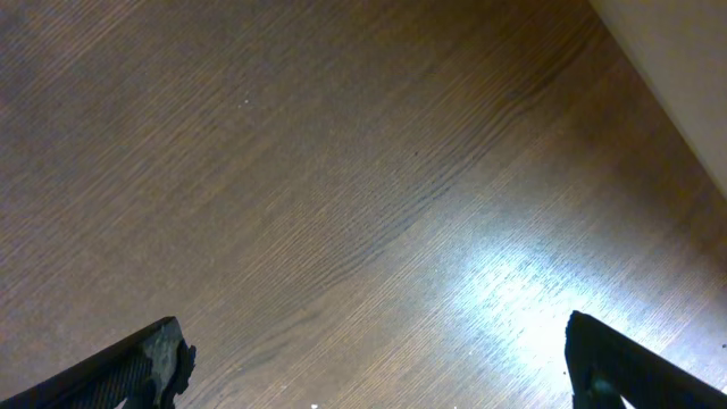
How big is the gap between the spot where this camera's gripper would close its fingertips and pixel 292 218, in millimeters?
226

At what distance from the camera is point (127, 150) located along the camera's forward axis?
0.29 m

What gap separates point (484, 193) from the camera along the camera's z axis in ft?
1.10

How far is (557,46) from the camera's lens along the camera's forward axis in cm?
33.7

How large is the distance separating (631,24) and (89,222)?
1.608 ft

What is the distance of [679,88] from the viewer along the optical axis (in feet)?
1.08

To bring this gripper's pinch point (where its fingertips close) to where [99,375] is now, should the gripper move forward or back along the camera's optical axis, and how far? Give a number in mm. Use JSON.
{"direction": "back", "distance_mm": 26}

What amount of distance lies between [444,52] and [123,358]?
0.32m

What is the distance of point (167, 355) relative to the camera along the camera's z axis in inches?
3.36

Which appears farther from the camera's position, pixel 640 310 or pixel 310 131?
pixel 640 310

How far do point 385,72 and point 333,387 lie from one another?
0.926 ft

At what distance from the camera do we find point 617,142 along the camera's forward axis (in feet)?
1.16

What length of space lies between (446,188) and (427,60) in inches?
4.43

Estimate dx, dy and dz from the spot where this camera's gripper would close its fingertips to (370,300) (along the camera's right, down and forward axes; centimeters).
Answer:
(1.0, 5.2, 23.4)

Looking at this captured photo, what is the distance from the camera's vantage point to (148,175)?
0.29 meters

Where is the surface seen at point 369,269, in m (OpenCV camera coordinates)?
(0.008, 0.059, 0.326)

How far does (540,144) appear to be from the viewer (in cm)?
34.2

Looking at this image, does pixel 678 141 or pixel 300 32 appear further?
pixel 678 141

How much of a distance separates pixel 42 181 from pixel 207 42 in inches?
6.56

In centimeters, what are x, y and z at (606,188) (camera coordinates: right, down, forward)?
(23.9, -1.5, 35.5)

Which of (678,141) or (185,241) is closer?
(185,241)

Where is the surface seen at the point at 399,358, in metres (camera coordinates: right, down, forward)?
(0.036, 0.142, 0.337)

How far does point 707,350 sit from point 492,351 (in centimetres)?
24.4

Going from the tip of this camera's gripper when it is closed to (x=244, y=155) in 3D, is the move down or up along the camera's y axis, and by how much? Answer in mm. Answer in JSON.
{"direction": "up", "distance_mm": 74}

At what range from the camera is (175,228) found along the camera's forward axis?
29.9 centimetres
